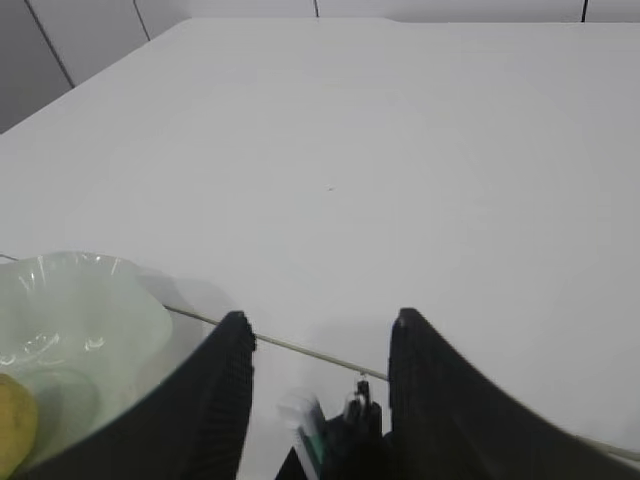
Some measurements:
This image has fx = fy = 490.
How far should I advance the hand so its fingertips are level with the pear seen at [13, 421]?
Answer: 112 millimetres
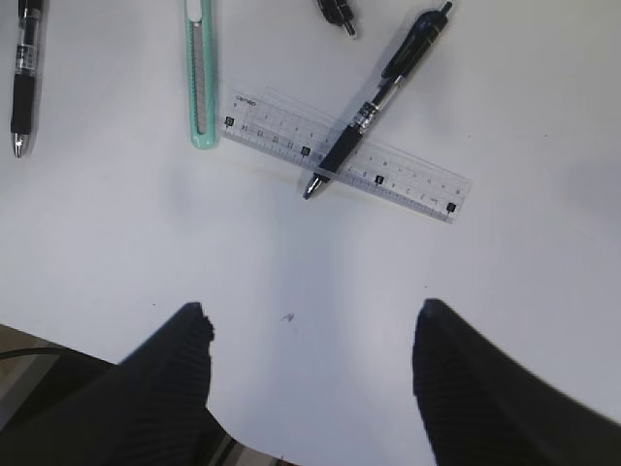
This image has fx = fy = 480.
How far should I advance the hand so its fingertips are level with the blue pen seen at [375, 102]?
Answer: 197 millimetres
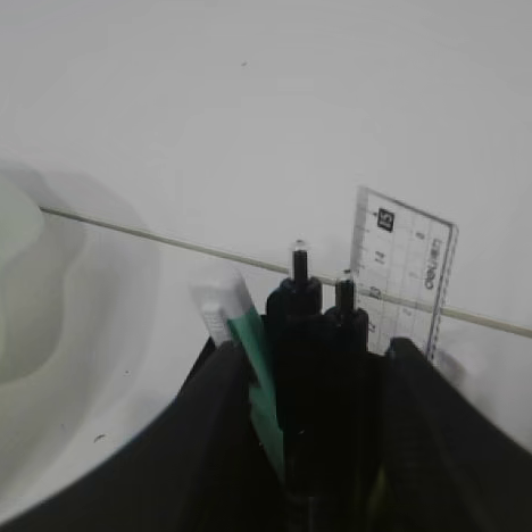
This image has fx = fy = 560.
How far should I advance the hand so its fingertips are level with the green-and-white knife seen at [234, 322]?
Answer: 27 millimetres
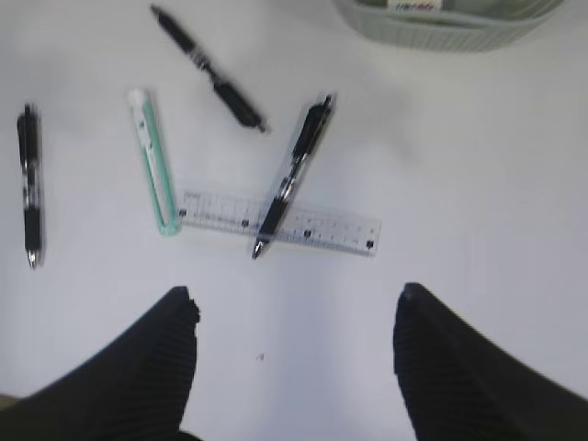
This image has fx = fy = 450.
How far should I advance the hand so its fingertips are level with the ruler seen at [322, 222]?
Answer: 219 millimetres
